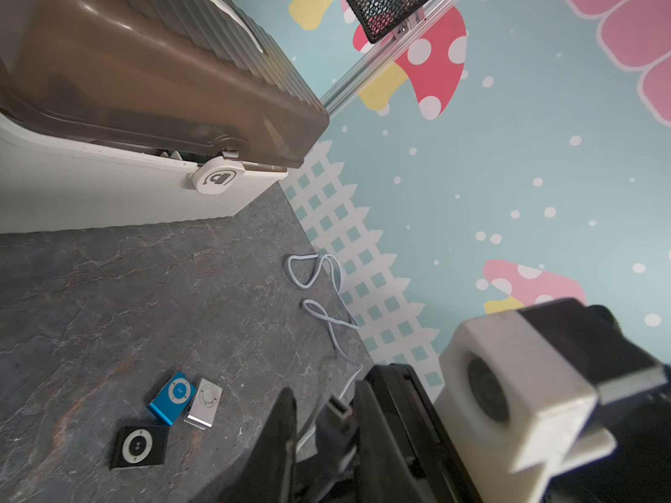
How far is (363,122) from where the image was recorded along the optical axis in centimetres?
65.2

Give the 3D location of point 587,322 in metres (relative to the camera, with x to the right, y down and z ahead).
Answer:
(0.074, 0.019, 0.087)

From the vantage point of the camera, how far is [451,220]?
0.601m

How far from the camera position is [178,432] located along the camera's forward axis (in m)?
0.272

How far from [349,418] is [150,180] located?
26.5cm

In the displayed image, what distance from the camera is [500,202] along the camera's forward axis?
0.560m

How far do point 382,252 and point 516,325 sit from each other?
0.589m

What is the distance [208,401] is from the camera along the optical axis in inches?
11.79

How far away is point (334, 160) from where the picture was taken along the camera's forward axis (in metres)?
0.693

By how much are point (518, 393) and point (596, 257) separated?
0.594 metres

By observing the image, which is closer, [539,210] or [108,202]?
[108,202]

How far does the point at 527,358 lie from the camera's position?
3.12 inches

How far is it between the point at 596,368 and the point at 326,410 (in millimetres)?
77

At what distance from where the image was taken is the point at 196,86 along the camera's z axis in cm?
20.9

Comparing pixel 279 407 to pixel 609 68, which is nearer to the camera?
pixel 279 407

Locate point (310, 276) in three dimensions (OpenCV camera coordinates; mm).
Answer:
(-56, 49, 616)

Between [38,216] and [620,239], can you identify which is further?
[620,239]
